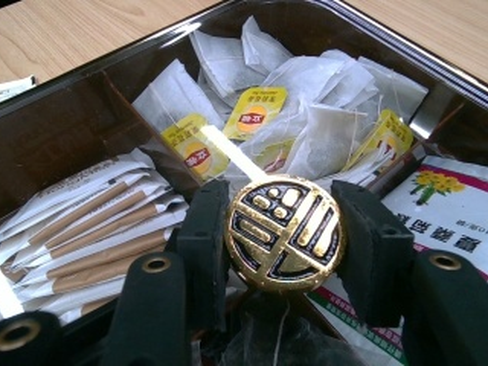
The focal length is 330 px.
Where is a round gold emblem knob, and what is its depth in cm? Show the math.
Position in the image: (284, 232)
Endpoints: (285, 176), (285, 288)
Size in the image = 288 - 176 = 112 px
Actual size ≈ 3.1 cm
Depth = focal length * actual size / size in the image = 330 * 3.1 / 112 = 9.1 cm
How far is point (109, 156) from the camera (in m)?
0.188
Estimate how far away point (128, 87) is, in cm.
17.2
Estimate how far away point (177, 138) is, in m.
0.162
